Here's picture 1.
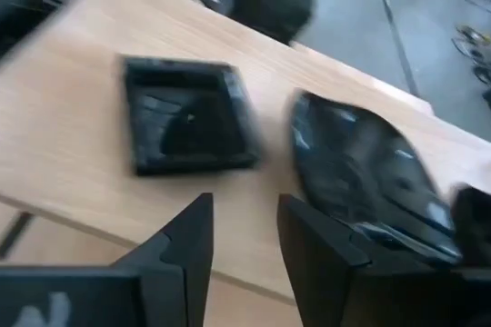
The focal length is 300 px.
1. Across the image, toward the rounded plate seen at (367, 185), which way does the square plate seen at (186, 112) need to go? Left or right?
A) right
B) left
A) right
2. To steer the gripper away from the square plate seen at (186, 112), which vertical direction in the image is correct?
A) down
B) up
A) down
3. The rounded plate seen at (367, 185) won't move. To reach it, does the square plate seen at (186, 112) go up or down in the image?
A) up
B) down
B) down
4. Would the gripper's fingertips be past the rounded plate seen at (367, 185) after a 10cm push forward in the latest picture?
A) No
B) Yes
B) Yes
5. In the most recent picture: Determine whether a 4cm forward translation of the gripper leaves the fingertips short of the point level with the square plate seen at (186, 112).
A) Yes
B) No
A) Yes
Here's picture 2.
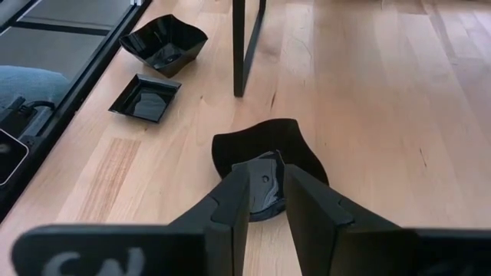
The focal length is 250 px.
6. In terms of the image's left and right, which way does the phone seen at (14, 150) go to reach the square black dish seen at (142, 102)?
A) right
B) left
A) right
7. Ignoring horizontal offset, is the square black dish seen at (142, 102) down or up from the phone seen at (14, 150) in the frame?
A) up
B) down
A) up
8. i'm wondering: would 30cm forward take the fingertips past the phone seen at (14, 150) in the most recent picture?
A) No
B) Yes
B) Yes
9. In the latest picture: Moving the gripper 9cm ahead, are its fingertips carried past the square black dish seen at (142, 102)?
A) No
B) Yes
A) No
